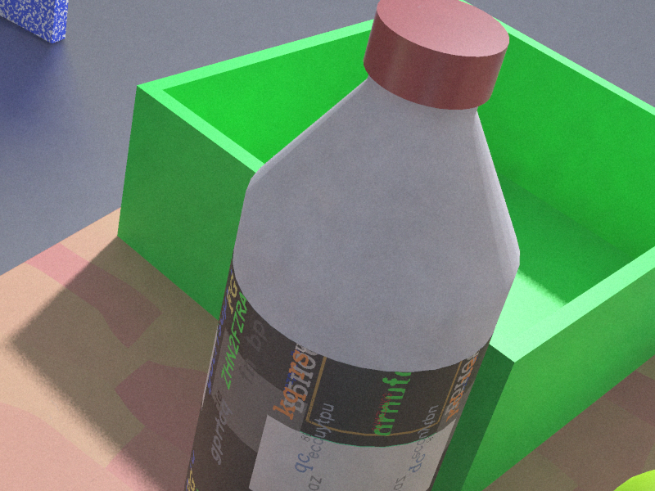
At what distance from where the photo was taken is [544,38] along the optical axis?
3.100 m

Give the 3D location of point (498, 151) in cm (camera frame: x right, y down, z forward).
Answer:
(8.3, -4.6, 55.4)

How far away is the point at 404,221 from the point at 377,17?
0.147ft

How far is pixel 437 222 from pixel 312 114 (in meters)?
0.256

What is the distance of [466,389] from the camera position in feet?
0.944

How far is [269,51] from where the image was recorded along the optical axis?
0.463m

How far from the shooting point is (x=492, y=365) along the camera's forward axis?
1.127 ft

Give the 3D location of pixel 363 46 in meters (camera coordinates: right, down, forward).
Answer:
(0.016, -0.088, 0.502)

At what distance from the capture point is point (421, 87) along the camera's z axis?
243 millimetres

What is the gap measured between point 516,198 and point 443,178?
0.296m

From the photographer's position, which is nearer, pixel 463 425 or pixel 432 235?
pixel 432 235

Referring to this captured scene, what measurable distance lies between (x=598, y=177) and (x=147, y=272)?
212 millimetres

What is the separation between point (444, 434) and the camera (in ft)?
0.963

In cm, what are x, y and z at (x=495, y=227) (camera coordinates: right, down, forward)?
(3.9, -0.4, 26.6)

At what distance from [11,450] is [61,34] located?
2267 mm

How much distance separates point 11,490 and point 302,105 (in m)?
0.216

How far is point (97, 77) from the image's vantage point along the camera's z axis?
242.9 cm

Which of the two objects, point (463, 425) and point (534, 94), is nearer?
point (463, 425)

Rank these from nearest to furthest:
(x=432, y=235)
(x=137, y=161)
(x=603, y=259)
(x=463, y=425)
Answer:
(x=432, y=235), (x=463, y=425), (x=137, y=161), (x=603, y=259)

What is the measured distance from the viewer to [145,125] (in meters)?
0.423

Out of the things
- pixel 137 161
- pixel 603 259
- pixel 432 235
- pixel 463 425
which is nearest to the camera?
pixel 432 235

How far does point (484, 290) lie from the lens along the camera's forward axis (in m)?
0.263

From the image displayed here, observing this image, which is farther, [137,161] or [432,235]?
[137,161]
